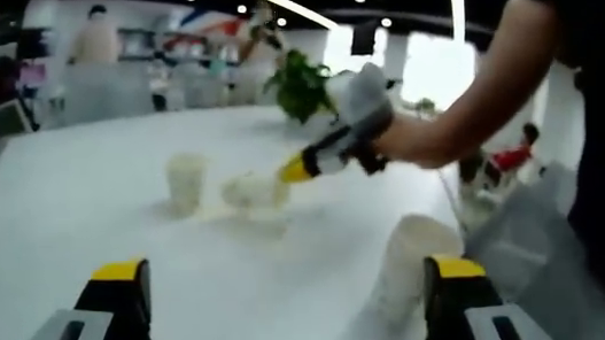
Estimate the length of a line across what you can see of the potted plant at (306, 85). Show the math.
True span ≈ 22.2 cm
Opposite edges: (289, 116), (319, 64)
Span in the image = √((319 − 289)² + (116 − 64)²) = 60 px
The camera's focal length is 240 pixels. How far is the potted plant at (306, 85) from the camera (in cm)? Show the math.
Distance = focal length × true span / span in the image = 240 × 22.2 / 60 = 88.8 cm
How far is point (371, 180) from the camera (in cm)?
56.7
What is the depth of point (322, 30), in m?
5.51
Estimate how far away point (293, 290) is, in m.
0.24
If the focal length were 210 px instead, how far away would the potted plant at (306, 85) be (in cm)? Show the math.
Distance = focal length × true span / span in the image = 210 × 22.2 / 60 = 77.7 cm
